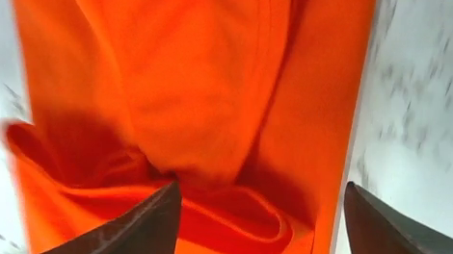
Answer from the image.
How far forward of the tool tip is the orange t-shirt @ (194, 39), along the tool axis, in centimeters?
About 9.3 cm along the axis.
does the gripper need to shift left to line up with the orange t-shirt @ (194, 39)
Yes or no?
Yes.
